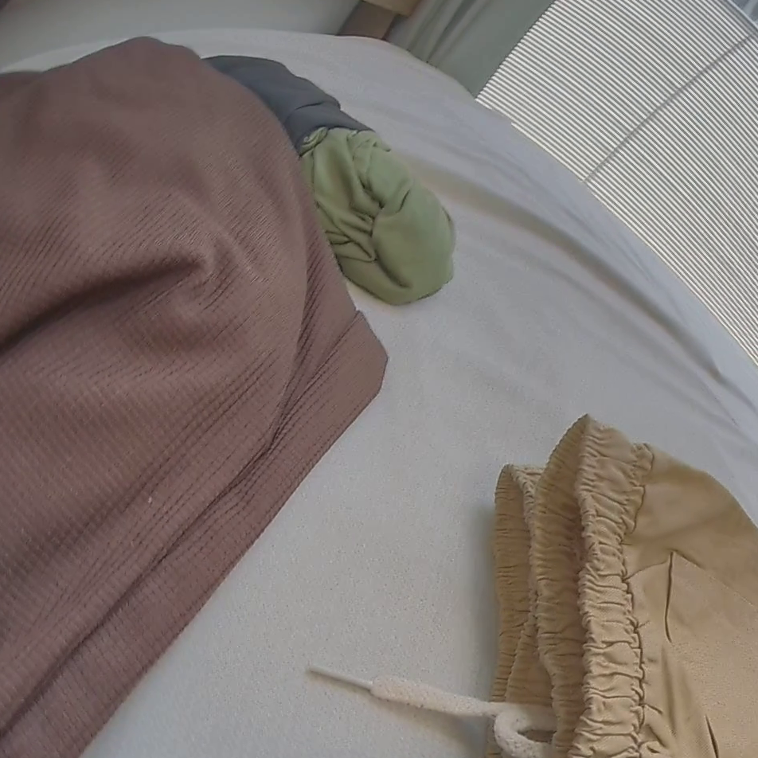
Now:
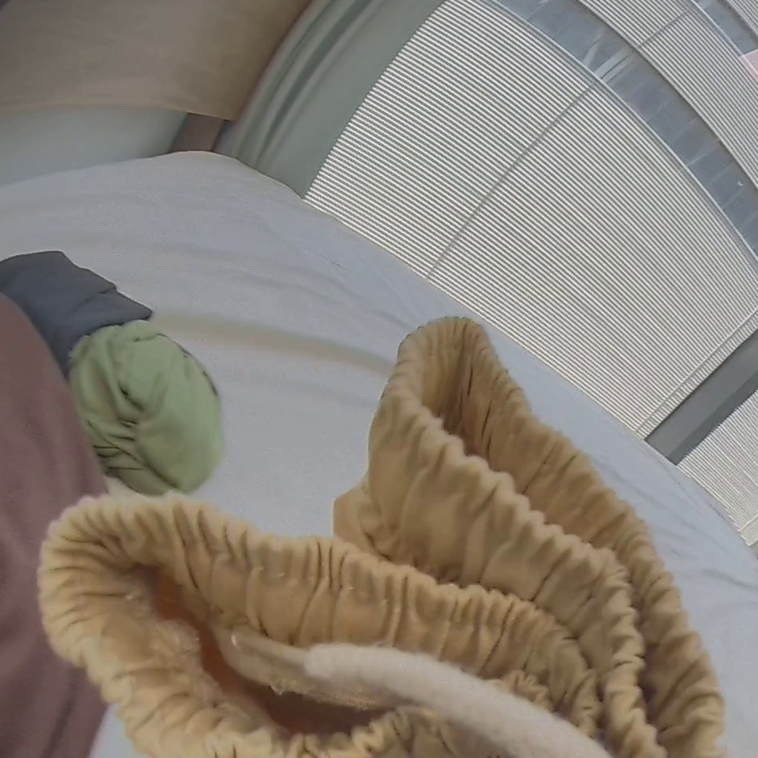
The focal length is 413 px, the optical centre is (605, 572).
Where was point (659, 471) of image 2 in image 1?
out of view
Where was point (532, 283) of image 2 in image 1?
[689, 225]
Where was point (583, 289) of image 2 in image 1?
[739, 239]
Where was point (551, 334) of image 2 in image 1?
[700, 279]
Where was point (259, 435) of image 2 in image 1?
[477, 274]
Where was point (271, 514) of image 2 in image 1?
[492, 341]
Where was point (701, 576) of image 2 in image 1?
out of view
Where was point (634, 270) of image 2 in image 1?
out of view
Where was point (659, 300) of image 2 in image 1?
out of view
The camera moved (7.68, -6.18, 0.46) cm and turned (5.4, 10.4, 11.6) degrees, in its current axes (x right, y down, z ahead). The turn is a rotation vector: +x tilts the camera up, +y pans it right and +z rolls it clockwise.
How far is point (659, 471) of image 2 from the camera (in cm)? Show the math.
Same point in image 1: out of view, so can't triangulate
Depth ~ 115.4 cm
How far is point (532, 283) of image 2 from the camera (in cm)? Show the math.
Same point in image 1: (689, 225)
Lens distortion: too large to triangulate
Depth ~ 101.5 cm
